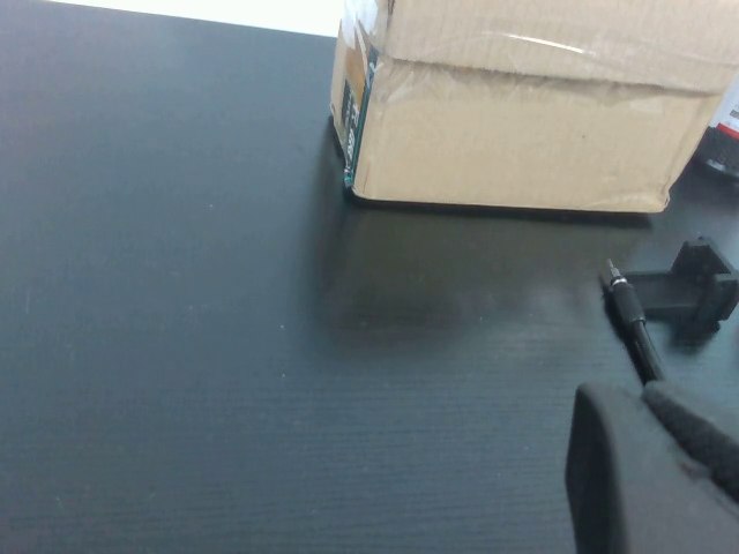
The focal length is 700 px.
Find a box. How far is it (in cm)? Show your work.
Pixel: (566, 104)
Endpoints: (331, 106), (716, 106)
Span in the image = 716 − 331 = 385 px
Real span ≈ 22.4 cm
Depth = focal length × real span / span in the image = 700 × 22.4 / 385 = 40.7 cm
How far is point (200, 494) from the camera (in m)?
0.246
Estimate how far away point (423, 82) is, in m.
0.355
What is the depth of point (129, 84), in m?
0.462
